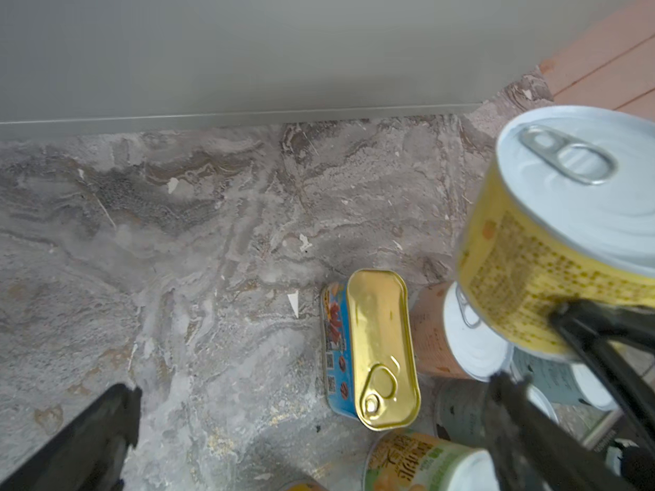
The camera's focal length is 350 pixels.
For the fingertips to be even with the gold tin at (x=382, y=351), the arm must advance 12cm.
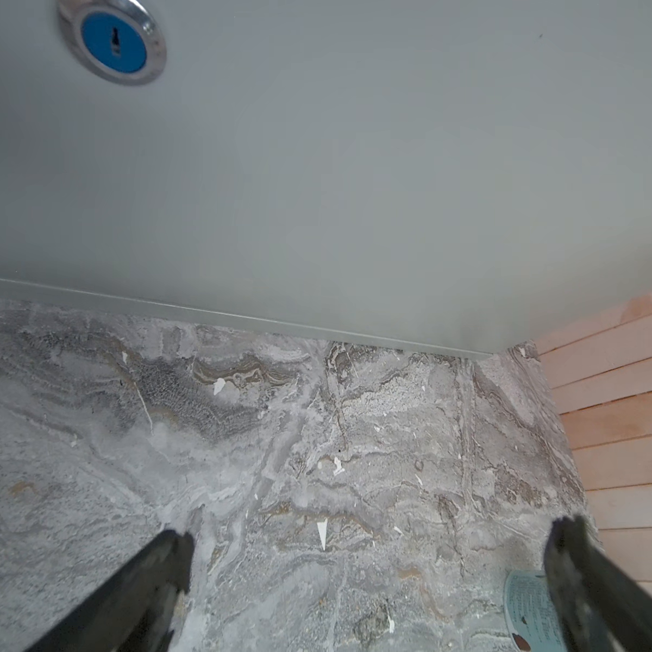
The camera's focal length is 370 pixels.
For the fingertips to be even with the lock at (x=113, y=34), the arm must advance 7cm.
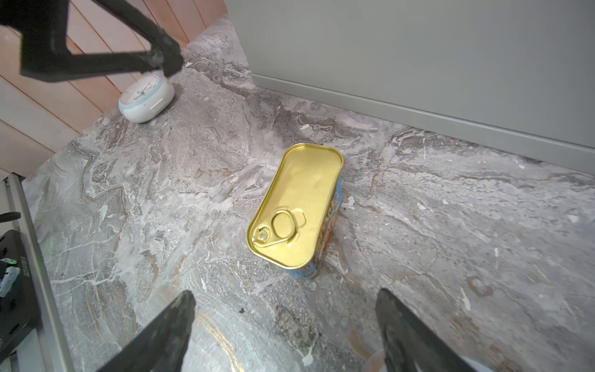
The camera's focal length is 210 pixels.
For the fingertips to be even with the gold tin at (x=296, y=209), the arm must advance 7cm.
